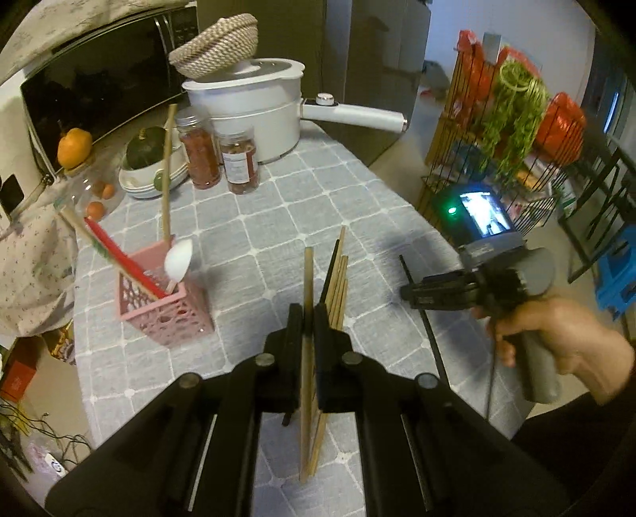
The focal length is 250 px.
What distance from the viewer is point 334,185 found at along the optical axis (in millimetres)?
418

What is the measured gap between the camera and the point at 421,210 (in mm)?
663

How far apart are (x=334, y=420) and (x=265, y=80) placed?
455mm

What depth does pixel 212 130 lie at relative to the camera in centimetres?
35.5

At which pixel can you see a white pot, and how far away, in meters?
(246, 107), 0.339 meters

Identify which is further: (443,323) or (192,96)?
(192,96)

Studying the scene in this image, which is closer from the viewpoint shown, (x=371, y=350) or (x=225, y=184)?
(x=371, y=350)

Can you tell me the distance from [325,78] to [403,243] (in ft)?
1.500

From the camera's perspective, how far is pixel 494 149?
0.300 m

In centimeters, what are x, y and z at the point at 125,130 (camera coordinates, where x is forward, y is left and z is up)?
(40.7, 43.0, 28.3)

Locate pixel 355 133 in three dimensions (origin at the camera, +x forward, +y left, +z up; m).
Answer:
(0.722, -0.157, 0.379)

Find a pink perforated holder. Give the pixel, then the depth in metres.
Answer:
[159,306], 0.175 metres

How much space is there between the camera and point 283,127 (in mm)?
408

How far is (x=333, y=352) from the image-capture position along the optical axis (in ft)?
0.281

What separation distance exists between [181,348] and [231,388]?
0.766 ft

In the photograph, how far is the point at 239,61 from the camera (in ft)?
1.054

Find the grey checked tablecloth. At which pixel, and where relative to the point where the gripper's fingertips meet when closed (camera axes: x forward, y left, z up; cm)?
(278, 223), offset (23.5, 4.3, 7.6)

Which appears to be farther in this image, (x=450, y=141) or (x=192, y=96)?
(x=450, y=141)

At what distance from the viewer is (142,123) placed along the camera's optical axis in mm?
437

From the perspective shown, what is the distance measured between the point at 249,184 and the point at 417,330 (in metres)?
0.335

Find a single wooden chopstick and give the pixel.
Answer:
(307, 286)
